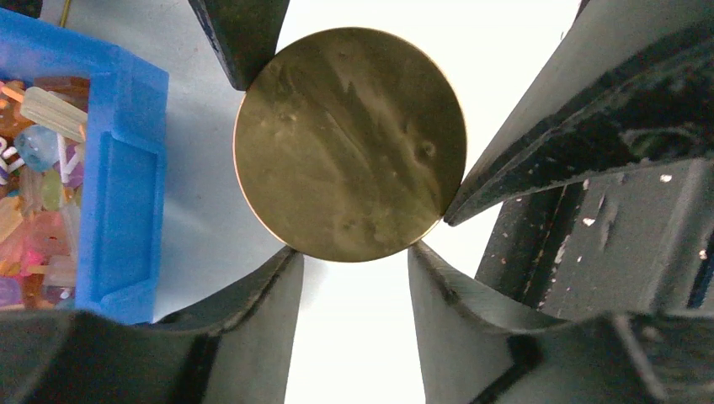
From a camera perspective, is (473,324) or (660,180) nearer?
(473,324)

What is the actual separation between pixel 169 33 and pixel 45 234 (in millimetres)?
131

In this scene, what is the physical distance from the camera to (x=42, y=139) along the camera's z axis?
0.559 ft

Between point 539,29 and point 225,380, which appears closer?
point 225,380

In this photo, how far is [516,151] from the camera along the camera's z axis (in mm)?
77

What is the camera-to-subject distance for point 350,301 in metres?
0.19

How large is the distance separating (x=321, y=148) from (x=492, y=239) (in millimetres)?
106

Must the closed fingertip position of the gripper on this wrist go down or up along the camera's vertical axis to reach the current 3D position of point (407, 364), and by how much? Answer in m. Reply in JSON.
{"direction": "down", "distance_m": 0.066}

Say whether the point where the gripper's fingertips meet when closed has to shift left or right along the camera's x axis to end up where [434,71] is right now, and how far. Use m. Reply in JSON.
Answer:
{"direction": "right", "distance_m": 0.027}

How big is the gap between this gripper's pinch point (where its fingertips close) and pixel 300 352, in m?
0.09

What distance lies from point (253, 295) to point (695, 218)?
0.635 feet

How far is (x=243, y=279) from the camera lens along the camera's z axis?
9.9 centimetres

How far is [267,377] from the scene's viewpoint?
0.295ft

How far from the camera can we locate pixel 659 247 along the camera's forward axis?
0.540ft

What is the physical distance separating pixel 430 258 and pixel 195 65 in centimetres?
18.4

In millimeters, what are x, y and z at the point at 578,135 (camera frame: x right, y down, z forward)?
(37, -11, 61)

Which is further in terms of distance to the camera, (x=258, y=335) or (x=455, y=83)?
(x=455, y=83)

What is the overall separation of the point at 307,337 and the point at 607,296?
0.15m

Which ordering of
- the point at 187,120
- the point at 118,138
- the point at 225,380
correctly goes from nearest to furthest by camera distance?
the point at 225,380
the point at 118,138
the point at 187,120

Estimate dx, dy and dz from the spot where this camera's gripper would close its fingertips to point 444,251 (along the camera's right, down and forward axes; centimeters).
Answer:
(4.5, 0.7, 3.5)

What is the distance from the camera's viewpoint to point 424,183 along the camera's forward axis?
0.12 meters

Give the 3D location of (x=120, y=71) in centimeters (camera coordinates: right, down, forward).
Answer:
(-10.6, -5.8, 15.9)

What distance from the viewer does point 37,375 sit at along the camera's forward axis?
3.1 cm

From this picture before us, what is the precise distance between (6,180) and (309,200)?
171mm

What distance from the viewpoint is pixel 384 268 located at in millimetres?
190

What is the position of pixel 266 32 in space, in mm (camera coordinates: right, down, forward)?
(-31, -56, 119)

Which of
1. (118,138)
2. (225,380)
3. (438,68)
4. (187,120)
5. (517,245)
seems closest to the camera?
(225,380)
